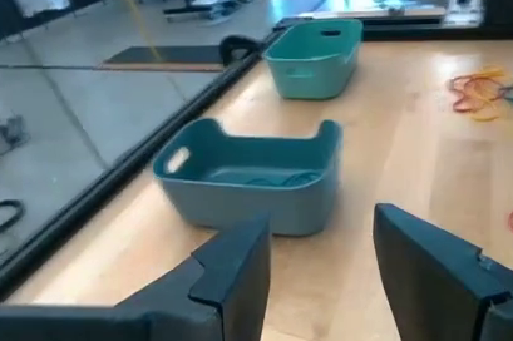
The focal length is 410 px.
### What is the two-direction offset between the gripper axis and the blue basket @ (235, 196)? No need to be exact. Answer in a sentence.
It's 5 cm left and 8 cm down in the gripper's frame.

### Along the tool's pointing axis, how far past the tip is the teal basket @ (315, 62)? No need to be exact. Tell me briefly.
Around 40 cm forward.

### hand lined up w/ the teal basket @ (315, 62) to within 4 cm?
Yep.

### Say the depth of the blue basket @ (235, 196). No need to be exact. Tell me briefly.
31 cm or so.

